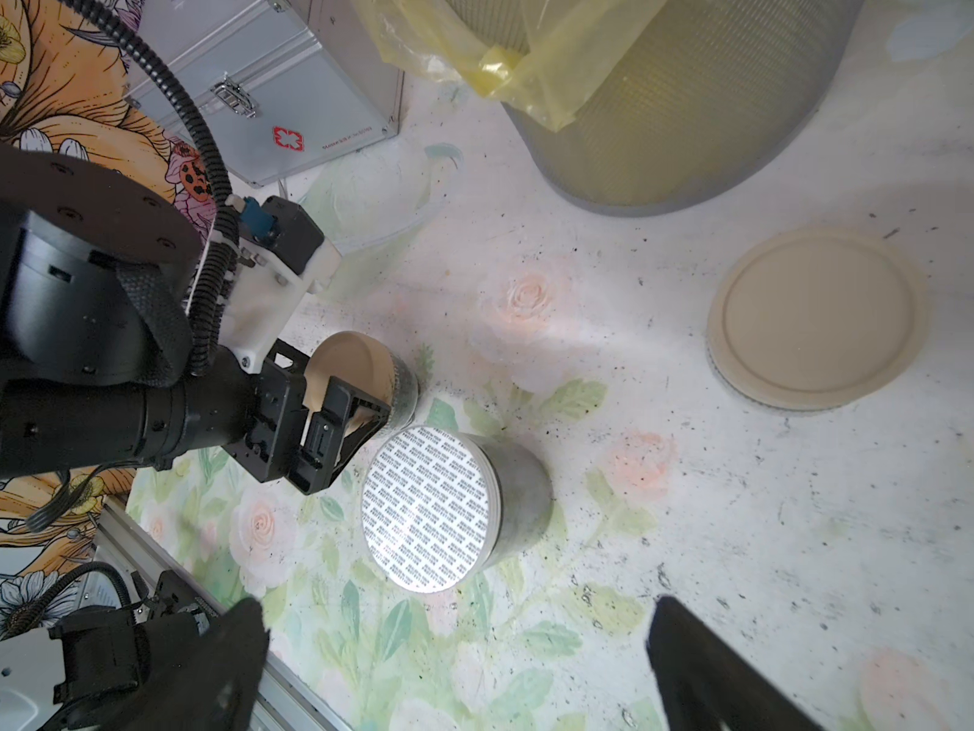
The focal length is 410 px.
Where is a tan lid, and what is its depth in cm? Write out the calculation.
Location: (818, 309)
Endpoints: (818, 228), (818, 409)
Size in pixels = 409 - 228 = 181 px
True size ~ 8.2 cm
Depth = focal length * true size / size in pixels = 410 * 8.2 / 181 = 18.6 cm
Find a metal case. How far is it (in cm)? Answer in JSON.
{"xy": [293, 88], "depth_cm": 41.4}
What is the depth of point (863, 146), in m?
0.257
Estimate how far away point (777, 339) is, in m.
0.200
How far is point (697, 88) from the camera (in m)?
0.209
